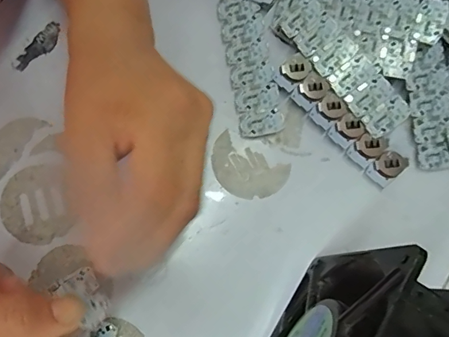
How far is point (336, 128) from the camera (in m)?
0.288
